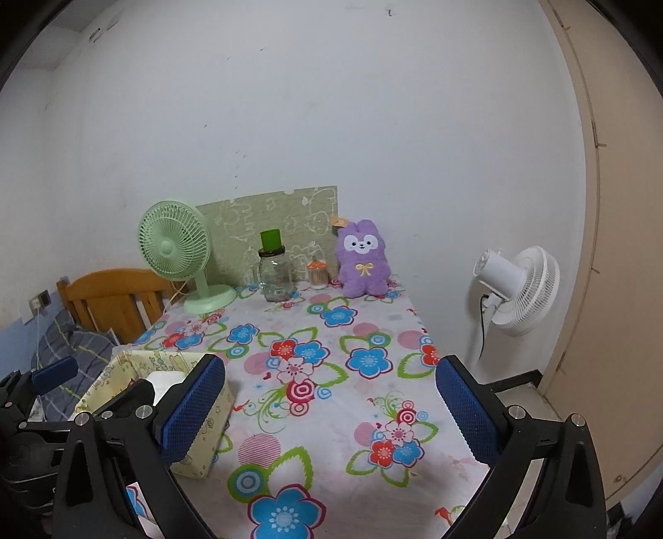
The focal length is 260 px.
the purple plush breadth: 123 millimetres.
